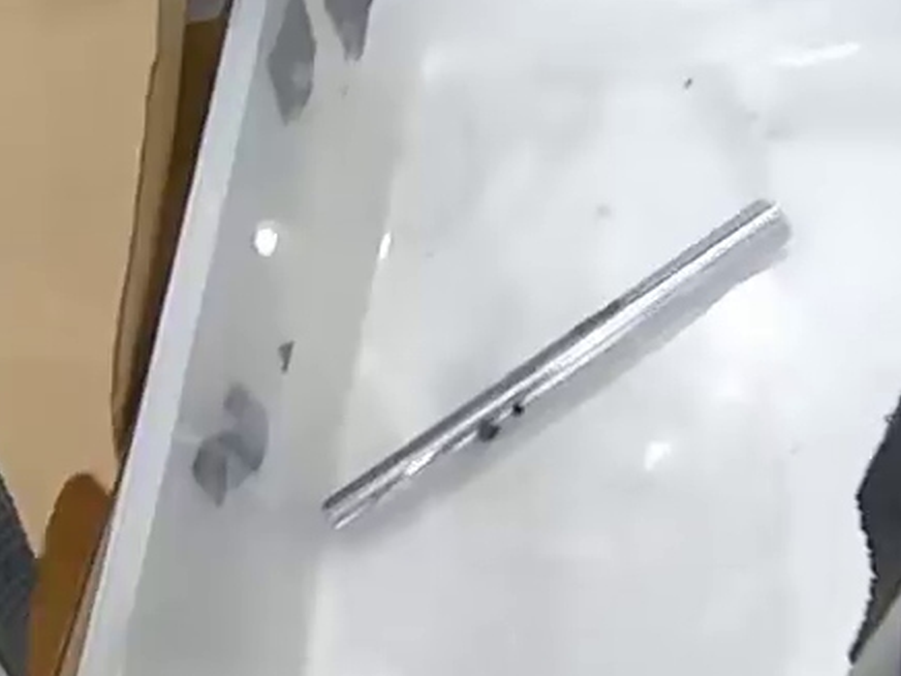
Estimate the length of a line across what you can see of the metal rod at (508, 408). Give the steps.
Real size ≈ 15.5 cm
Opposite edges: (337, 528), (783, 218)
Size in pixels = √((783 - 337)² + (528 - 218)²) = 543 px
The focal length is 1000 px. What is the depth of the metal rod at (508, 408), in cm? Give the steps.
Depth = focal length · real size / size in pixels = 1000 · 15.5 / 543 = 28.5 cm
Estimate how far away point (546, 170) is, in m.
0.305
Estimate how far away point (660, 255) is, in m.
0.288
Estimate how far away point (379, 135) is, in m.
0.319
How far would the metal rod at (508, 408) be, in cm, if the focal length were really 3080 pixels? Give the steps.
Depth = focal length · real size / size in pixels = 3080 · 15.5 / 543 = 87.9 cm
